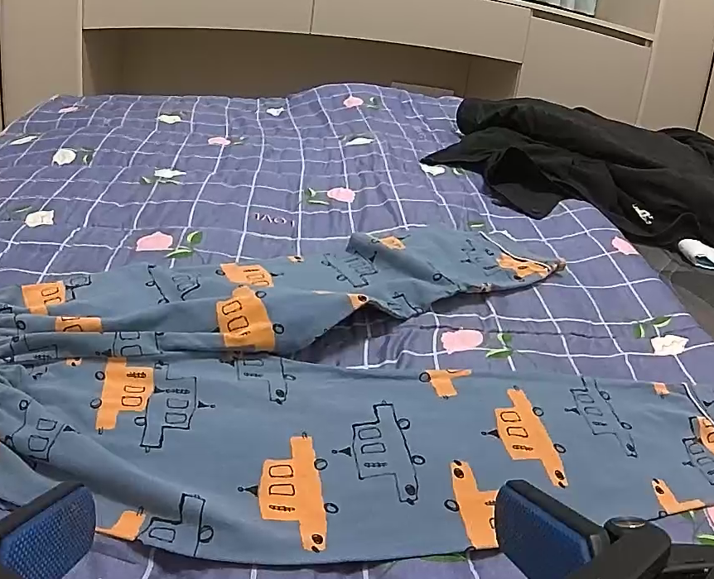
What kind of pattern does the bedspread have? It has a grid of white lines with pink and white flowers and green leaves on a purple background.
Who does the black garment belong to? The photo can't tell us who owns the black garment.
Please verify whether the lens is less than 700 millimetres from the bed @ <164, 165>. No
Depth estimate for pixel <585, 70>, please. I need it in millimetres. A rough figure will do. 1885
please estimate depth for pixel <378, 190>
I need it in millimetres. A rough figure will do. 870
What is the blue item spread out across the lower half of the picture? A pair of pants
